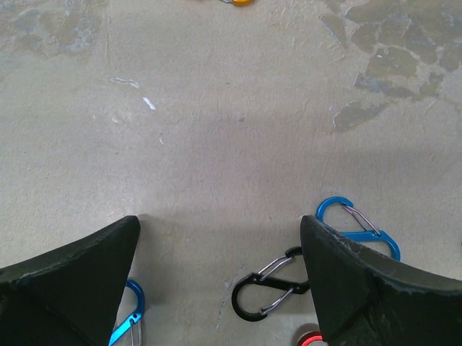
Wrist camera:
Input: To tow the blue clip at (368, 236) toward the nearer side edge of the picture, do you pull it left?
Output: No
Input: Which side edge, left or right, would the blue clip at (368, 236) leave the frame through if it took the longest horizontal path out?
Output: Left
